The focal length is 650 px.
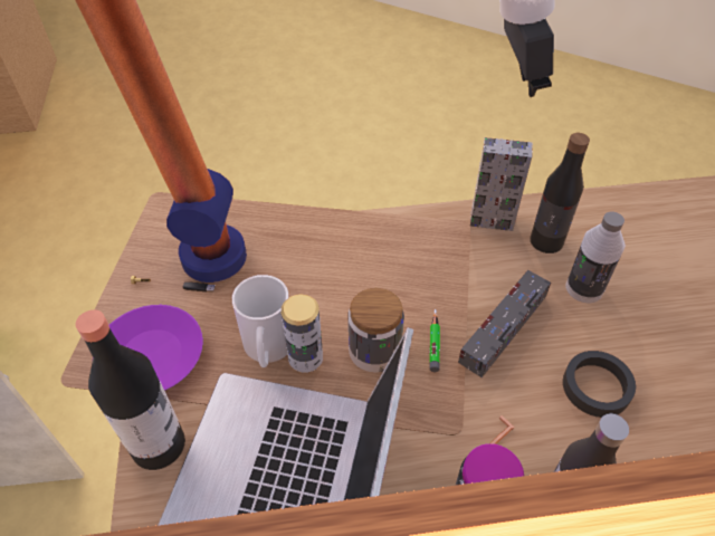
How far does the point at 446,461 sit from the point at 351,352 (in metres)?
0.210

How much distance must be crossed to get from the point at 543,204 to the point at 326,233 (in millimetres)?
379

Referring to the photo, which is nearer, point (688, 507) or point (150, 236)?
point (688, 507)

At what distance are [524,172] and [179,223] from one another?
0.562m

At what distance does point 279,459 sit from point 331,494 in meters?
0.086

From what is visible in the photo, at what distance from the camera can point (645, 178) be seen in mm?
2635

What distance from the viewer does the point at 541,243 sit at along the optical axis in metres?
1.137

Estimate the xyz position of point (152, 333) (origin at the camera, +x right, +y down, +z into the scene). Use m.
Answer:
(-0.326, 0.104, 1.035)

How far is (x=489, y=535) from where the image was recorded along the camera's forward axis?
1.023 ft

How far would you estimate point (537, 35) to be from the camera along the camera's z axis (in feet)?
2.314

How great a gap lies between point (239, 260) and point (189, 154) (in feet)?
0.754

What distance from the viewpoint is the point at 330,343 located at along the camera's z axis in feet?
3.367

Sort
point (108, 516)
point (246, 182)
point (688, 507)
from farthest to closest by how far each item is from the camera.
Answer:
point (246, 182), point (108, 516), point (688, 507)

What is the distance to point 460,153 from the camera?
2.739 meters

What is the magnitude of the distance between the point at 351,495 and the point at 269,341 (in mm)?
268

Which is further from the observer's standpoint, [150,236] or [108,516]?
[108,516]

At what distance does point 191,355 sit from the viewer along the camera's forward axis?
3.265ft

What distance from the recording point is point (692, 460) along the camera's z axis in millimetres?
318

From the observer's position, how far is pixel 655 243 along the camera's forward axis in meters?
1.161

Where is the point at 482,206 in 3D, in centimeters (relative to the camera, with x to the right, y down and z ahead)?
(21.9, -10.9, 114.7)

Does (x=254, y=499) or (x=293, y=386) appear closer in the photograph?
(x=254, y=499)

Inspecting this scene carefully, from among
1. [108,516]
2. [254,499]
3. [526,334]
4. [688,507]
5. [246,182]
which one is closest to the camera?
[688,507]

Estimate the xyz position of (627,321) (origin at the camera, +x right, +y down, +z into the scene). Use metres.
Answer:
(0.437, 0.086, 1.054)
